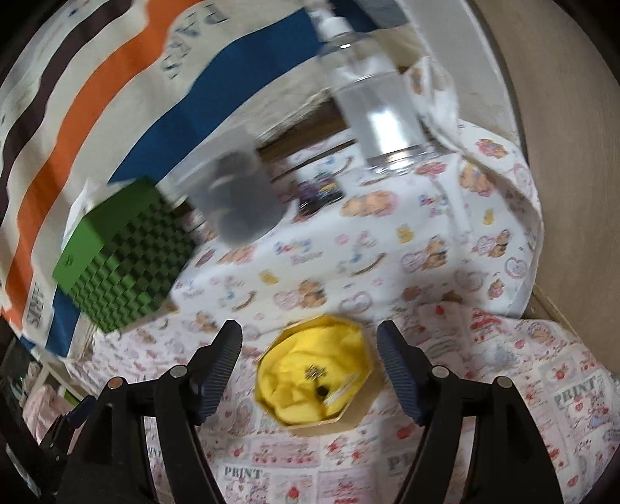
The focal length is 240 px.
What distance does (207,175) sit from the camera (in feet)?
0.622

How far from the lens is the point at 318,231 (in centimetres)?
19.9

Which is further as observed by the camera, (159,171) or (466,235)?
(159,171)

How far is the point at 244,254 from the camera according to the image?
0.715ft

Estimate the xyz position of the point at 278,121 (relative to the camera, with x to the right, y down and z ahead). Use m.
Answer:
(-0.034, -0.150, 0.222)

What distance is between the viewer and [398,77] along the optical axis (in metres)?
0.159

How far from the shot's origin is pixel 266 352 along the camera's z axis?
0.244 meters

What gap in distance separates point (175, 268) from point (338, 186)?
8.53 inches

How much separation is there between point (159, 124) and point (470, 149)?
34.2cm

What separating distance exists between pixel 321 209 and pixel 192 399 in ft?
0.588

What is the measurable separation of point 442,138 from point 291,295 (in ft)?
0.704

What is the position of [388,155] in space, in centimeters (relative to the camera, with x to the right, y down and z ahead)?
(8.2, -11.0, 22.1)

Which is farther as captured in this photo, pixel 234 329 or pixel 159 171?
pixel 159 171

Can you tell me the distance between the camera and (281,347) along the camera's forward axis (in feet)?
0.810

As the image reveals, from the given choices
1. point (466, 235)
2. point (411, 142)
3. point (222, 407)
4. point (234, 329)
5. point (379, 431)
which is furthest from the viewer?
point (222, 407)

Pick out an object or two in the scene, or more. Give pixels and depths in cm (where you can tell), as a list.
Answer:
- green checkered box [124, 255]: 19.2 cm
- translucent cup [232, 197]: 20.6 cm
- clear pump bottle [376, 104]

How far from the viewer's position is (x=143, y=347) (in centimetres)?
30.1

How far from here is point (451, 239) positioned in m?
0.196
